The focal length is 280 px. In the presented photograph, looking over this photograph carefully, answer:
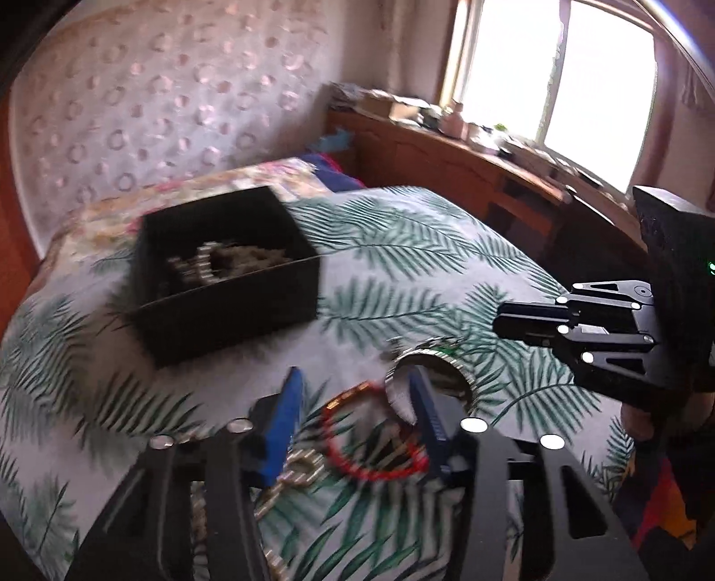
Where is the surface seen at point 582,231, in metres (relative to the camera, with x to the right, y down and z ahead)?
(0.572, -0.185, 0.507)

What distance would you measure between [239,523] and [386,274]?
229 mm

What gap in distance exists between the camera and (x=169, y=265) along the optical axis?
0.179 metres

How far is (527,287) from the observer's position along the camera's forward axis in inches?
10.92

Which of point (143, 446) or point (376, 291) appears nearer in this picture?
point (143, 446)

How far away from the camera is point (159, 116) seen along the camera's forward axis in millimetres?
1104

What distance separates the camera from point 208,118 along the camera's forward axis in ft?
4.395

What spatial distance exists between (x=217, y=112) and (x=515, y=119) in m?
1.942

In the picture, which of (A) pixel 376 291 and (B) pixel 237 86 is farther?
(B) pixel 237 86

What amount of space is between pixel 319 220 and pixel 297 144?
197.5cm

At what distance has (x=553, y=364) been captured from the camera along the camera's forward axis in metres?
0.200

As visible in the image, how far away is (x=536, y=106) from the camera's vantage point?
3.434ft

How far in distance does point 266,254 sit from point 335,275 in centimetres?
6.3

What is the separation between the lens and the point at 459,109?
1.220m

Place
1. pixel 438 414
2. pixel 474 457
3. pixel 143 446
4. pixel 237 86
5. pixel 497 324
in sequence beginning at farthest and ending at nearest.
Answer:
pixel 237 86 → pixel 497 324 → pixel 143 446 → pixel 438 414 → pixel 474 457

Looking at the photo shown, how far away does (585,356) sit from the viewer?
0.347 feet

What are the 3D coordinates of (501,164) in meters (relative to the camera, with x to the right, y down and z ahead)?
(0.691, -0.670, 1.059)
